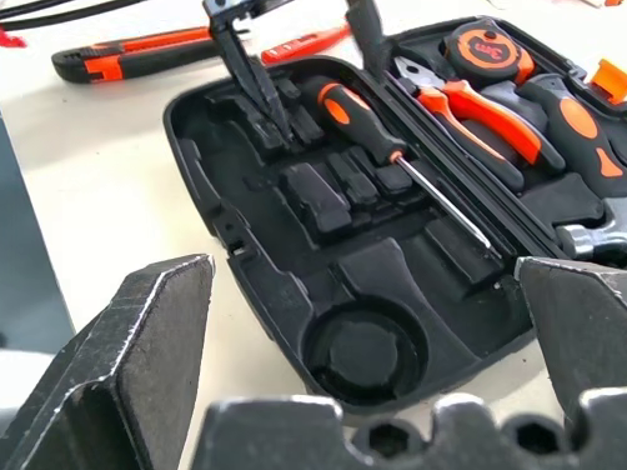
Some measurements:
How far away from the viewer does the surface at column 605, row 103 sit?
roughly 331 millimeters
Identify the one closer to the camera: the surface at column 39, row 199 or the surface at column 246, row 275.
the surface at column 246, row 275
Estimate how far the surface at column 576, row 388 lies from the surface at column 402, row 345 in the physical scene.
roughly 150 millimeters
How much distance lies between the surface at column 246, row 275 and the surface at column 548, row 356, point to point?
roughly 168 millimeters
